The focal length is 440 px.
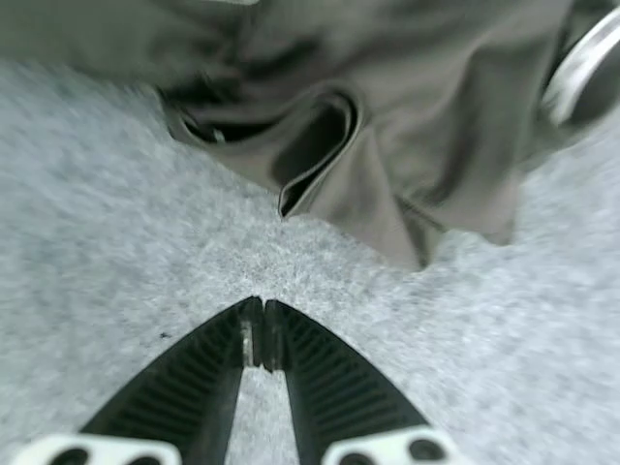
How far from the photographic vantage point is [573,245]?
0.662 ft

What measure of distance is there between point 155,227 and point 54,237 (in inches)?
1.77

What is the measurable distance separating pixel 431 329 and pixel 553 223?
0.240 feet

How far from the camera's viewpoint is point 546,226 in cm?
20.0

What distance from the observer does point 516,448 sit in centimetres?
22.5

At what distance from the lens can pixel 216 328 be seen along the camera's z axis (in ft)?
0.371

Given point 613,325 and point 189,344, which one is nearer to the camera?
point 189,344

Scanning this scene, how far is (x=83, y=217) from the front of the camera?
195 millimetres

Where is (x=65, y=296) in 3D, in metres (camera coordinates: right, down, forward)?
(-0.109, 0.031, 0.203)

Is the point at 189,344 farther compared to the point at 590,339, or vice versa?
the point at 590,339

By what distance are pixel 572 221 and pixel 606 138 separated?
3.8cm

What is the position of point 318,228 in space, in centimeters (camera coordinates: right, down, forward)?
(0.6, 0.0, 19.8)

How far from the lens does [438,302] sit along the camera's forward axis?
206 millimetres

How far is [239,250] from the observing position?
0.199m

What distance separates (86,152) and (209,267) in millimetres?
72

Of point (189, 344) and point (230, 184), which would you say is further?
point (230, 184)

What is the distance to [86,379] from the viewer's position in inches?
8.32

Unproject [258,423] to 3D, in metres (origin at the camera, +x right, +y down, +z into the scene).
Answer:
(-0.023, 0.097, 0.219)

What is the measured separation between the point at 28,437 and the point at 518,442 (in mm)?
245

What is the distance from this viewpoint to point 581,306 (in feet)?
0.683
